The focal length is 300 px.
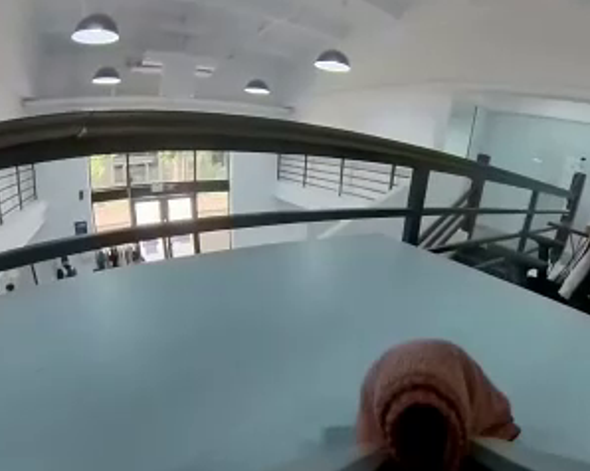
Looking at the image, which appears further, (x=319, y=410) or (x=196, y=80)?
(x=196, y=80)

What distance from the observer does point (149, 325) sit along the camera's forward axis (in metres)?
0.373

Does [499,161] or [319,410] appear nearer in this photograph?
[319,410]

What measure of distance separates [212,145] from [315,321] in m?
0.495

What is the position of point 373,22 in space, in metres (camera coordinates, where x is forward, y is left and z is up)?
(4.762, -1.020, 3.704)

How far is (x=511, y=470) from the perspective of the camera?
0.157ft

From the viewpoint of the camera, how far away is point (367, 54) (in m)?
5.198

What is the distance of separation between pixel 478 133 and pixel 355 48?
276.6cm

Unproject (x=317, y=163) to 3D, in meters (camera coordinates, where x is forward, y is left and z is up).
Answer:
(6.736, -0.443, 1.566)

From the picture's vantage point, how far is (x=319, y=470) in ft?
0.221

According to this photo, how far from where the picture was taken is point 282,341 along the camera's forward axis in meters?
0.327

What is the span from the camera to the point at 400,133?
16.316 ft

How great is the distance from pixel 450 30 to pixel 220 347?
5297mm

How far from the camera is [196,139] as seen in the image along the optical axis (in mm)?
679

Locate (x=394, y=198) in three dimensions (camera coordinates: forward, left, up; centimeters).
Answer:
(303.1, -99.7, 40.5)

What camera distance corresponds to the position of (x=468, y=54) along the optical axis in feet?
12.093

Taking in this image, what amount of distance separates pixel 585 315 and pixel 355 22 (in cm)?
588.5

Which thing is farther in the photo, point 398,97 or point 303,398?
point 398,97

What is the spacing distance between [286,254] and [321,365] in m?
0.369

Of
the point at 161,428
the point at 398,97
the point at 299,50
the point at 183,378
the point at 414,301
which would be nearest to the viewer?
the point at 161,428

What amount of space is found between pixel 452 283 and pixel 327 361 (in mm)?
315

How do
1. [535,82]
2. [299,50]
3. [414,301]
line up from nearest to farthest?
1. [414,301]
2. [535,82]
3. [299,50]

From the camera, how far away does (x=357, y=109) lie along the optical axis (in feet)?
18.617
